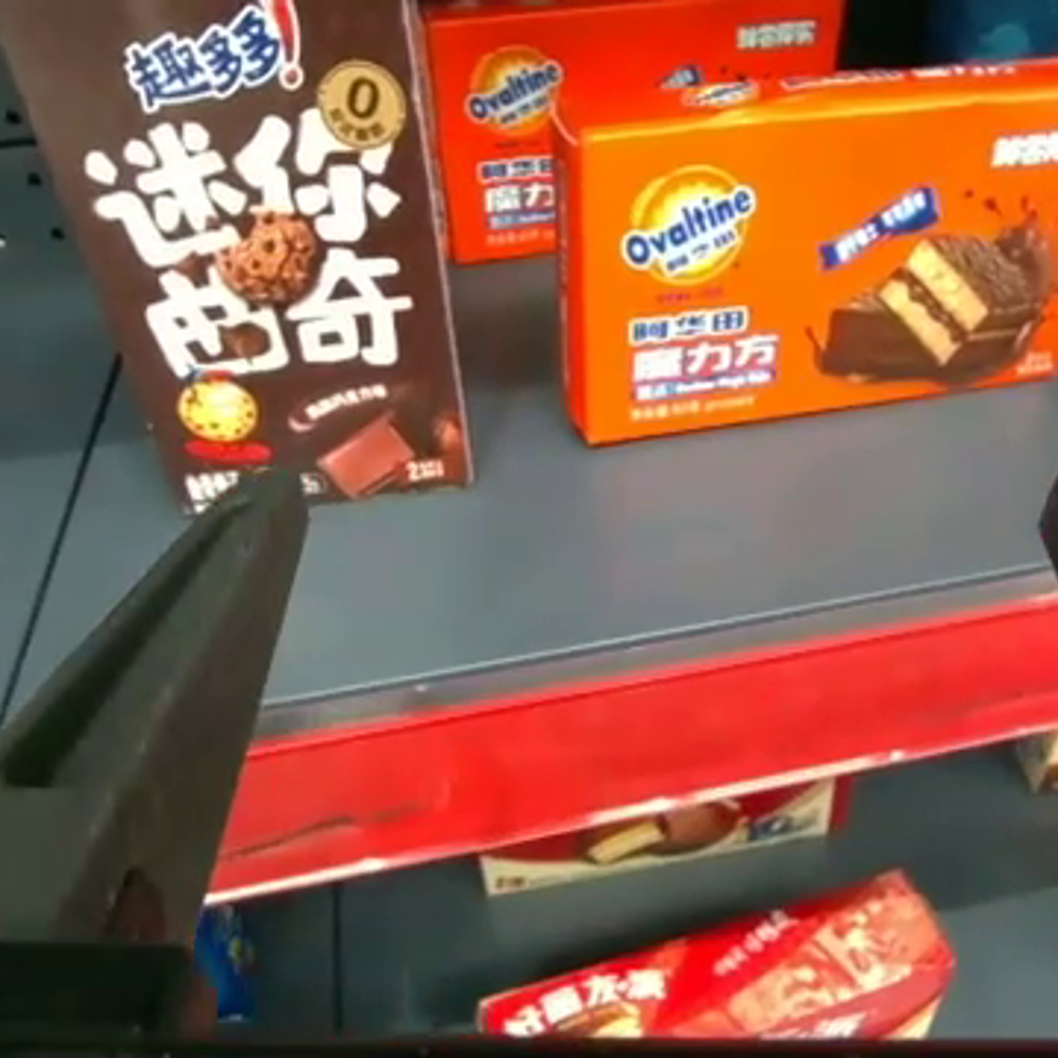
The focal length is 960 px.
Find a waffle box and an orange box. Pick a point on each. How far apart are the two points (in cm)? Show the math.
Waffle box: at (221, 113), depth ≈ 22.3 cm
Orange box: at (830, 233), depth ≈ 29.1 cm
Difference across the image ≈ 15.7 cm
Depth difference = 29.1 - 22.3 = 6.8 cm
Total distance = sqrt(difference across the image^2 + depth difference^2) = sqrt(15.7^2 + 6.8^2) = 17.1 cm
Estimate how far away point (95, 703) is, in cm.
8.4
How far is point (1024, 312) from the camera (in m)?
0.323
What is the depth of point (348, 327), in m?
0.261
